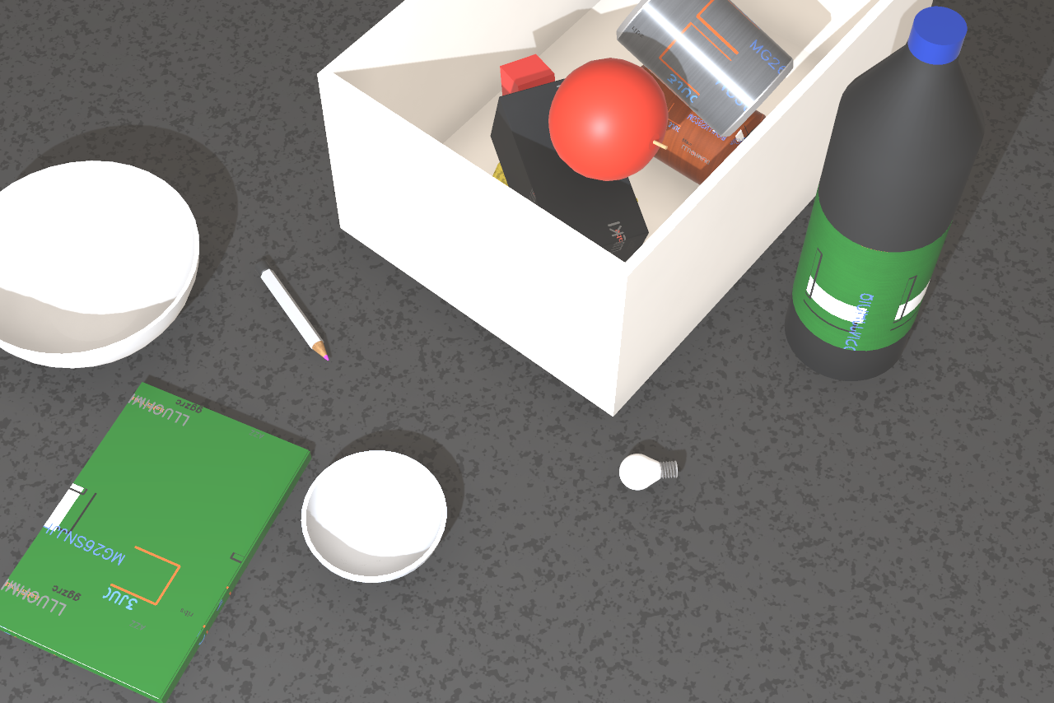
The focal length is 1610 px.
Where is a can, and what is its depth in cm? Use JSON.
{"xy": [706, 57], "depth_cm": 111.2}
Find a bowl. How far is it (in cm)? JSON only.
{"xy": [91, 263], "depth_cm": 119.2}
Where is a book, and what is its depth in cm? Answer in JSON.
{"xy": [150, 542], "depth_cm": 106.2}
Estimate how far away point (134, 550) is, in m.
1.06
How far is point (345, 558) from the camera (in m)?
1.06
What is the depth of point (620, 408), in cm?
113.2
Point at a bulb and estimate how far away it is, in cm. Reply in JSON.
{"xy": [645, 471], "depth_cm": 108.0}
